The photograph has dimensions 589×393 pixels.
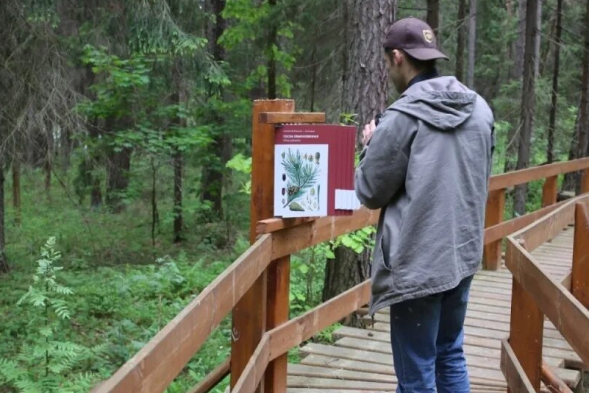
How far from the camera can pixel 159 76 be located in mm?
13488

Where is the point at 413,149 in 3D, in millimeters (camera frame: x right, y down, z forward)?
(486, -193, 3068)

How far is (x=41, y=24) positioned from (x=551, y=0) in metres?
24.0

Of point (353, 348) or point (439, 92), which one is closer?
point (439, 92)

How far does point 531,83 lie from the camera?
1521cm

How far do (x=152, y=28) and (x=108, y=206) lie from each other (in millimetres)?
11996

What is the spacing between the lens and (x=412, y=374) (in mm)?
3213

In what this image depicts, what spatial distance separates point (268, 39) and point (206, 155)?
2.91 metres

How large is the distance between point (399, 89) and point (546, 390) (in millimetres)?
2381

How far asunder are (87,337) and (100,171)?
4256 mm

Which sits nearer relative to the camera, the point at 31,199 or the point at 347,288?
the point at 347,288

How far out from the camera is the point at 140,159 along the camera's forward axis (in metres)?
15.6

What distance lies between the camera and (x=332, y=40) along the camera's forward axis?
1622 centimetres

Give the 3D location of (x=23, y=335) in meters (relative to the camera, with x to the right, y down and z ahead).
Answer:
(-3.48, 1.79, 9.96)

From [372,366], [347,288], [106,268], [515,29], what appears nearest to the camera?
[372,366]

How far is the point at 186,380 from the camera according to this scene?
805cm

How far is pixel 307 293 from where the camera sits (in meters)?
8.72

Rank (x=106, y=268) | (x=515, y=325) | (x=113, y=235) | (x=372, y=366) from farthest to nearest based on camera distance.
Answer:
(x=113, y=235) > (x=106, y=268) > (x=372, y=366) > (x=515, y=325)

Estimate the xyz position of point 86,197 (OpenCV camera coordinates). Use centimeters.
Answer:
(-652, 4, 2430)

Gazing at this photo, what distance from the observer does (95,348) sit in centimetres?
809

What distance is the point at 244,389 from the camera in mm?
3407

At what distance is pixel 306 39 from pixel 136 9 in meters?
7.14

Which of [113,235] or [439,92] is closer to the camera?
[439,92]
